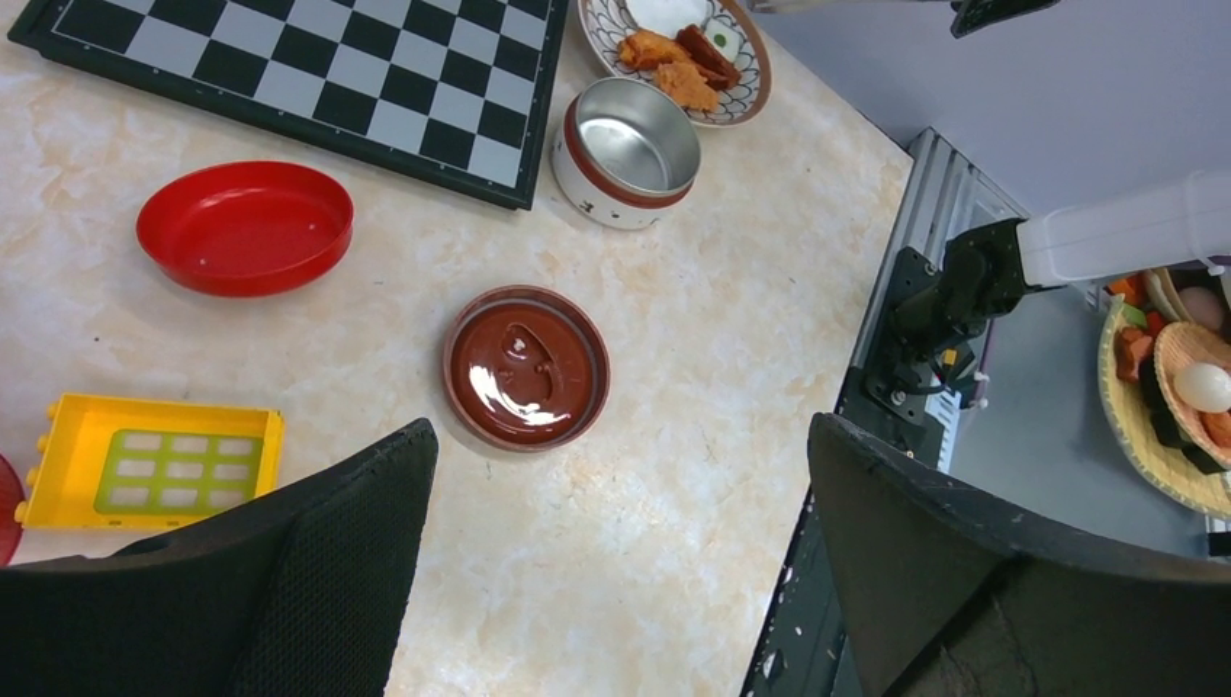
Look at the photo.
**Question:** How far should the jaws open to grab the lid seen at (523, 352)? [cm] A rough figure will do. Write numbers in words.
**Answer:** Eleven centimetres

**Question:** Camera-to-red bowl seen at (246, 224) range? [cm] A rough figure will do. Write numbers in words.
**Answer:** Thirty-nine centimetres

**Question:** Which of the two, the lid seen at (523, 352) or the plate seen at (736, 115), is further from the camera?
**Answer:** The plate

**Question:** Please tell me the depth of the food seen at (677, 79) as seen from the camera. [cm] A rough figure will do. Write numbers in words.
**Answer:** Fifty-six centimetres

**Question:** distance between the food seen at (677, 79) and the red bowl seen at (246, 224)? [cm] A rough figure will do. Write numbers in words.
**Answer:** Thirty-seven centimetres

